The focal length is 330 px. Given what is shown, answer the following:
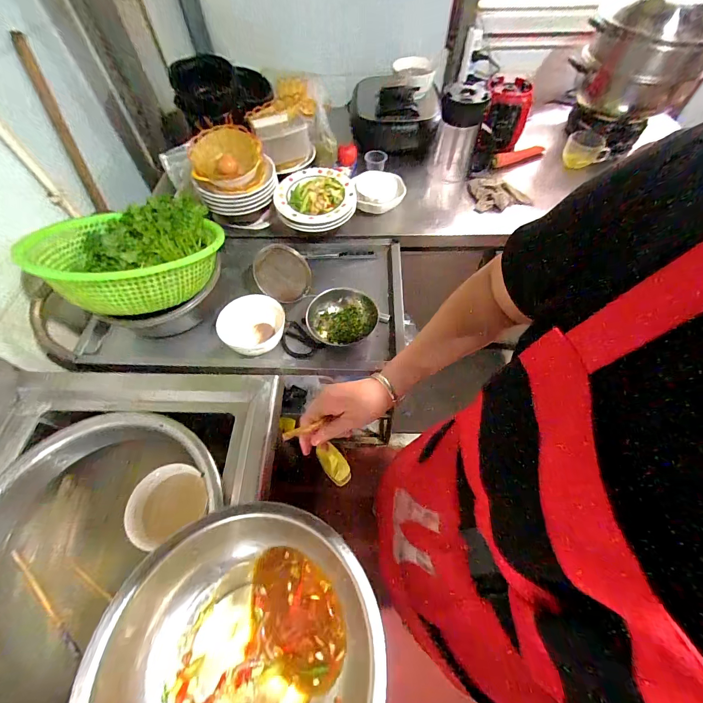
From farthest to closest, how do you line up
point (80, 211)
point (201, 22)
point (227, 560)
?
point (201, 22) → point (80, 211) → point (227, 560)

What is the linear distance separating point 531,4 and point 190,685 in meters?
2.230

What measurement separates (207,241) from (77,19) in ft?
2.123

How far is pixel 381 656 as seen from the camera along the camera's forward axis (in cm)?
34.4

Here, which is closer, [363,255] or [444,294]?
[363,255]

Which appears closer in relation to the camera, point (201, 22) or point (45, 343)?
point (45, 343)

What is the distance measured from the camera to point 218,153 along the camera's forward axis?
2.659 feet

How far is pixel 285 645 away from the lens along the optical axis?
374 millimetres

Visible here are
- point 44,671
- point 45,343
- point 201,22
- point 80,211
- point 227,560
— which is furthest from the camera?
point 201,22

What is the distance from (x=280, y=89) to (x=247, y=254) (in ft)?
1.842

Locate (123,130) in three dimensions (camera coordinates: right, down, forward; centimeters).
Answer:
(-76.2, -74.4, 106.0)

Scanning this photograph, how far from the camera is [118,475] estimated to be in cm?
67.9

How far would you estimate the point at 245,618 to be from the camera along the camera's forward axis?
0.382 meters

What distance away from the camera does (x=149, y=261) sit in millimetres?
748

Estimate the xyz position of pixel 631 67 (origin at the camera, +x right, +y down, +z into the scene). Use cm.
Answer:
(86.0, -87.8, 97.9)

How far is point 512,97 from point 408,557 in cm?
126.2

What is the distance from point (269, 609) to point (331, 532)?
0.112m

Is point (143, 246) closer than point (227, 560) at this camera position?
No

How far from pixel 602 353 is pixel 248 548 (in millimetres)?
417

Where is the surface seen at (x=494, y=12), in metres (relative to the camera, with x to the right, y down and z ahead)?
(0.551, -1.313, 1.219)

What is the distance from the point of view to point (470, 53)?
1.213 m

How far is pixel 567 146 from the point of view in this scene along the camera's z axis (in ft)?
3.760

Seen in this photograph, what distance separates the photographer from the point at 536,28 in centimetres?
134.1
